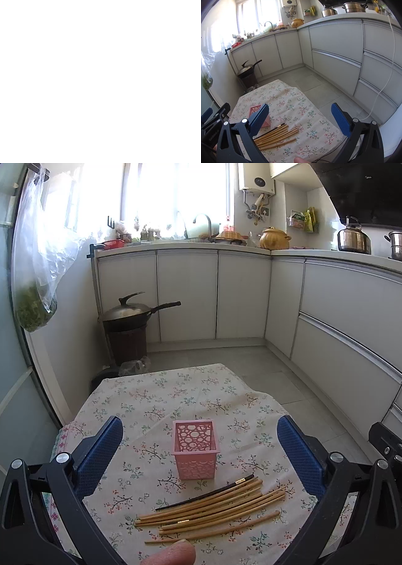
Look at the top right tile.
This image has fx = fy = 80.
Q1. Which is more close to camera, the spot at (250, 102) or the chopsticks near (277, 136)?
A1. chopsticks near (277, 136)

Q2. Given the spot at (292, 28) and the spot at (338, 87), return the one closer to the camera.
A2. spot at (338, 87)

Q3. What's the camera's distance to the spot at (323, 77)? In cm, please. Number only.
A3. 104.8

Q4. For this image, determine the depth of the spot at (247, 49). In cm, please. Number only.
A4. 94.4

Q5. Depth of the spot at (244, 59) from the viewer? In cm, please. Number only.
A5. 98.7

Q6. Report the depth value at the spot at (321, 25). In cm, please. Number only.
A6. 60.1

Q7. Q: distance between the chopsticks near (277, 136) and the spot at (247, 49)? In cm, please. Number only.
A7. 125.3

